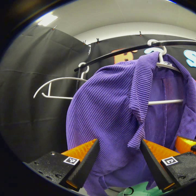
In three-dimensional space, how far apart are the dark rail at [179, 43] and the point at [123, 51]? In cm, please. ~16.3 centimeters
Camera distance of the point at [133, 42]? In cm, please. ~68.2 centimeters
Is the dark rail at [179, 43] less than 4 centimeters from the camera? no
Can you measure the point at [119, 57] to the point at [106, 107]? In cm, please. ~81.1 centimeters
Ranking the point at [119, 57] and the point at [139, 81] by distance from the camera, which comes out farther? the point at [119, 57]
